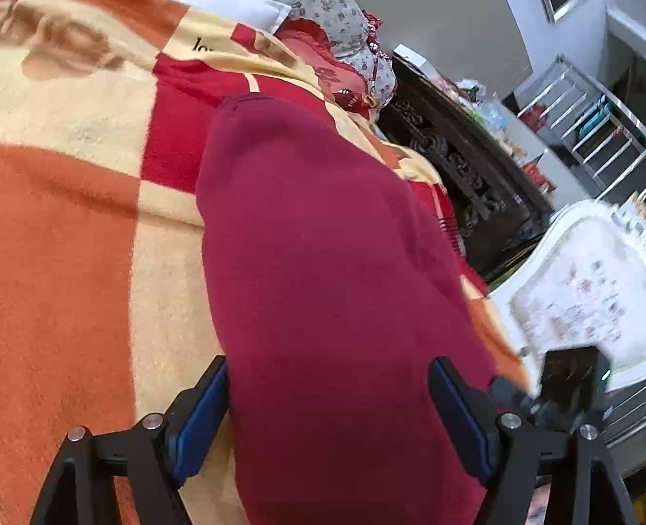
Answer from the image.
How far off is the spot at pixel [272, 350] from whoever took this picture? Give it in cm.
10.7 cm
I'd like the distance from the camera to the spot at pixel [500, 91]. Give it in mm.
1578 mm
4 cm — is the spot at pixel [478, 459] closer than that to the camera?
no
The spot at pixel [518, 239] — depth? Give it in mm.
906 mm
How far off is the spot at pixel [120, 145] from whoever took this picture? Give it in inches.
5.2 in
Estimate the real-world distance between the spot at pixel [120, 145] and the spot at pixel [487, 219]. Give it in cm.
104.2 cm
